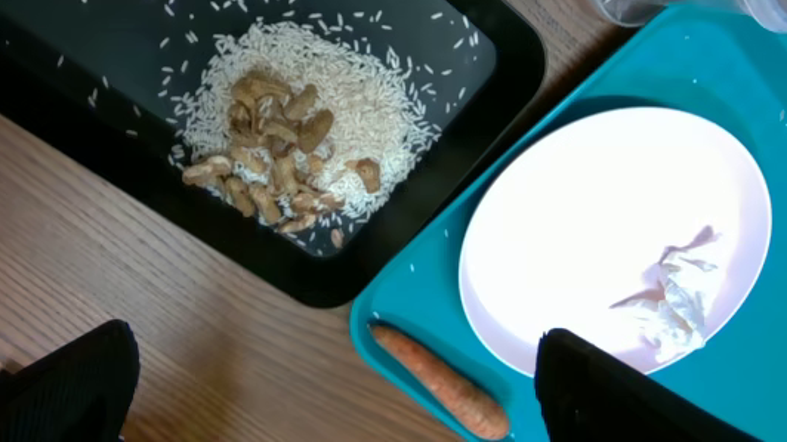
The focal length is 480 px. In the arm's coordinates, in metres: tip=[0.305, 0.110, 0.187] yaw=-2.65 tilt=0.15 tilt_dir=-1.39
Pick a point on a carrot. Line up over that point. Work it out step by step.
Carrot: at (463, 398)
Going straight down, the gripper lands at: (322, 140)
Gap right in the picture ≈ 0.094 m
Gap up in the picture ≈ -0.174 m
Picture right, in the arm's axes = (cos(yaw), sin(yaw)) = (cos(-2.65), sin(-2.65)) = (-0.882, -0.472)
Picture up, in the arm's axes = (-sin(yaw), cos(yaw)) = (0.472, -0.882)
Move = gap right · picture right + gap up · picture up = 0.094 · (-0.882, -0.472) + (-0.174) · (0.472, -0.882) = (-0.165, 0.109) m
New position = tip + move = (0.305, 0.110) + (-0.165, 0.109) = (0.140, 0.219) m
Length of the move = √((-0.165)² + 0.109²) = 0.198 m
Lined up before moving (within 0.02 m)? 0.198 ≥ 0.02, so no
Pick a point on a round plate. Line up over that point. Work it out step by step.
Round plate: at (641, 176)
Going straight down, the gripper lands at: (322, 140)
Gap right in the picture ≈ 0.191 m
Gap up in the picture ≈ -0.024 m
Picture right, in the arm's axes = (cos(yaw), sin(yaw)) = (cos(-2.65), sin(-2.65)) = (-0.882, -0.472)
Picture up, in the arm's axes = (-sin(yaw), cos(yaw)) = (0.472, -0.882)
Move = gap right · picture right + gap up · picture up = 0.191 · (-0.882, -0.472) + (-0.024) · (0.472, -0.882) = (-0.180, -0.069) m
New position = tip + move = (0.305, 0.110) + (-0.180, -0.069) = (0.125, 0.041) m
Length of the move = √((-0.180)² + (-0.069)²) = 0.193 m
Lined up before moving (within 0.02 m)? 0.193 ≥ 0.02, so no
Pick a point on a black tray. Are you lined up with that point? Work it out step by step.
Black tray: at (9, 74)
Going straight down, the gripper lands at: (322, 140)
Gap right in the picture ≈ -0.171 m
Gap up in the picture ≈ 0.032 m
Picture right, in the arm's axes = (cos(yaw), sin(yaw)) = (cos(-2.65), sin(-2.65)) = (-0.882, -0.472)
Picture up, in the arm's axes = (-sin(yaw), cos(yaw)) = (0.472, -0.882)
Move = gap right · picture right + gap up · picture up = -0.171 · (-0.882, -0.472) + 0.032 · (0.472, -0.882) = (0.166, 0.052) m
New position = tip + move = (0.305, 0.110) + (0.166, 0.052) = (0.471, 0.162) m
Length of the move = √(0.166² + 0.052²) = 0.174 m
Lined up (within 0.02 m)? 0.174 ≥ 0.02, so no
